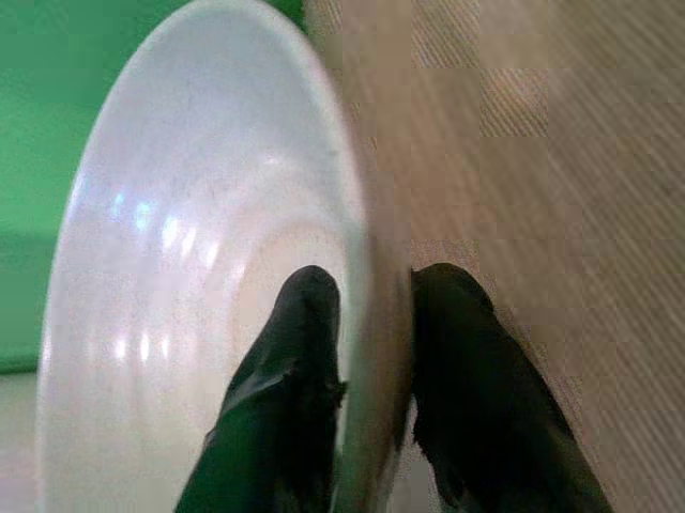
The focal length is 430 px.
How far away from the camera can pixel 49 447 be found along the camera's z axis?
0.521 feet

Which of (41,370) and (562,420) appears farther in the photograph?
(41,370)

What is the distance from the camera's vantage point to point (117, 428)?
0.167m

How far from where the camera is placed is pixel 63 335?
168mm

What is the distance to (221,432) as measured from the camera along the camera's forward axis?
61mm

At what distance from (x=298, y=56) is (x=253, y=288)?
92 millimetres

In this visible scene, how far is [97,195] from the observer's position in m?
0.164

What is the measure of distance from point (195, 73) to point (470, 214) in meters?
0.086

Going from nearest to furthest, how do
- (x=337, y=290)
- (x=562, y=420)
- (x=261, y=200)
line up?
1. (x=562, y=420)
2. (x=337, y=290)
3. (x=261, y=200)

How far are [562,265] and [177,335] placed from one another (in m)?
0.142

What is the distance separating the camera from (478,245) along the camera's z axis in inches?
3.90

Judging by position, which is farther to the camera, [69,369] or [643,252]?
[69,369]

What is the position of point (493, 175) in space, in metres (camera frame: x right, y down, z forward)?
(0.034, -0.017, 0.096)

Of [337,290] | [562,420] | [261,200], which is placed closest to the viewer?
[562,420]

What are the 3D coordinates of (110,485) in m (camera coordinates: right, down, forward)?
(-0.085, 0.086, 0.158)

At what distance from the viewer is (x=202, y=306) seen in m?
0.167

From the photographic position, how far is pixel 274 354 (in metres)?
0.067

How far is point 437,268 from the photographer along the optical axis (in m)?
0.080

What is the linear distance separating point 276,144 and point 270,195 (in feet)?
0.061

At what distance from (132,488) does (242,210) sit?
0.360 ft

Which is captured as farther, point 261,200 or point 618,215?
point 261,200

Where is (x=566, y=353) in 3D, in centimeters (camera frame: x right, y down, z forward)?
(4.4, 2.0, 8.5)

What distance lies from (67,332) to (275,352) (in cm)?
14.1
